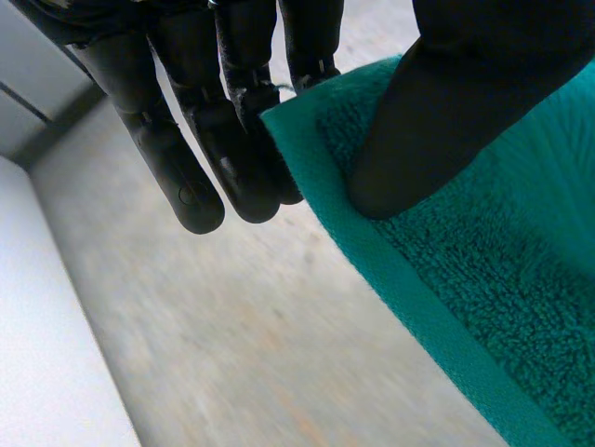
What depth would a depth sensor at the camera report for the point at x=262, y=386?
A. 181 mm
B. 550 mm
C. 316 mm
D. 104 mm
B

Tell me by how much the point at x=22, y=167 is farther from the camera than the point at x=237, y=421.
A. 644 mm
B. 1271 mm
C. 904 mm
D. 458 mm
A

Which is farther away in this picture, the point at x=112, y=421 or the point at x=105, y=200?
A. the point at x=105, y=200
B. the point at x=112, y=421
A

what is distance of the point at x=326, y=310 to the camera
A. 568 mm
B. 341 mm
A

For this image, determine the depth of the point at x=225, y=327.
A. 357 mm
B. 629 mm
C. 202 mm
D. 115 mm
B

